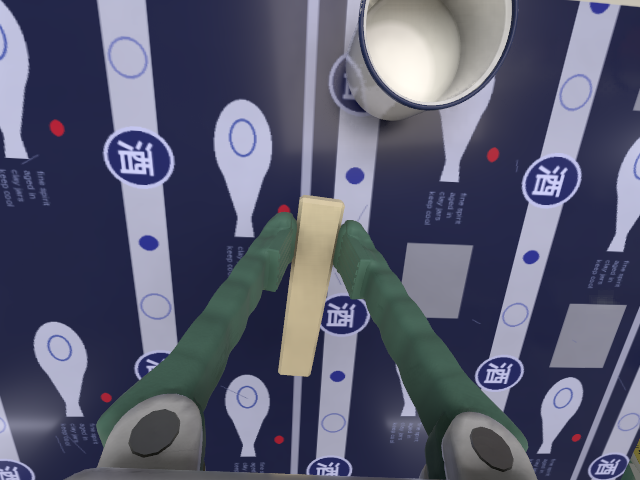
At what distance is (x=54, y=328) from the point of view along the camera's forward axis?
0.914 feet

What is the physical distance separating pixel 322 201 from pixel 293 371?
0.468ft

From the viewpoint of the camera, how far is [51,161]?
0.24 m

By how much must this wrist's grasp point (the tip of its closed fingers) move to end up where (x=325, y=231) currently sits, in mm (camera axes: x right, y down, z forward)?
(6, -5, -10)

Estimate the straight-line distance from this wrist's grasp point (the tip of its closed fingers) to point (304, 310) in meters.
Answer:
0.05

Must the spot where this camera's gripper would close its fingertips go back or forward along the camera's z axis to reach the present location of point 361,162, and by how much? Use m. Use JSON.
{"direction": "forward", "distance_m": 0.074}

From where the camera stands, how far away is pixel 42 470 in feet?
1.07

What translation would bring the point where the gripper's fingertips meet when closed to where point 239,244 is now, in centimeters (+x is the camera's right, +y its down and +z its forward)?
(-7.2, 0.4, 8.8)

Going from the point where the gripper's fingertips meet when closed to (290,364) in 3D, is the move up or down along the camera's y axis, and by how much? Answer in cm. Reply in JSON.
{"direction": "down", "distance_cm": 9.6}

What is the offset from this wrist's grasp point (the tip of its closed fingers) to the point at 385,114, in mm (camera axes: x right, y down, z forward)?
(53, -97, 41)

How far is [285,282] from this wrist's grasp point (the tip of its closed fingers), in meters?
0.11

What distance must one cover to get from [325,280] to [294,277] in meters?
0.02

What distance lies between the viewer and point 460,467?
0.205ft

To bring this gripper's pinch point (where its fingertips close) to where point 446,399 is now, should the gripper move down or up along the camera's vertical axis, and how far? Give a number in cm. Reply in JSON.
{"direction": "down", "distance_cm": 4.6}

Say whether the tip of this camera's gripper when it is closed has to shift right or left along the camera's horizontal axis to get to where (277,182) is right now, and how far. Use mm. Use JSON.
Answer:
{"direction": "left", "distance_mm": 35}

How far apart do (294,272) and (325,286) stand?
23 mm

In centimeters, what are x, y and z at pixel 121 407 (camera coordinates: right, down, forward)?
(-4.6, 3.9, 6.6)

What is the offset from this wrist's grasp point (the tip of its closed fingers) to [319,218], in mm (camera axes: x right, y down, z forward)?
(2, -13, -14)

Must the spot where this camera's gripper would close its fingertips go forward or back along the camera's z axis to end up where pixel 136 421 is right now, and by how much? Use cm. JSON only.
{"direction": "back", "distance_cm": 11.6}

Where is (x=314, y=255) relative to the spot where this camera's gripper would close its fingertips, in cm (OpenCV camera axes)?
(-0.1, 0.9, -0.3)
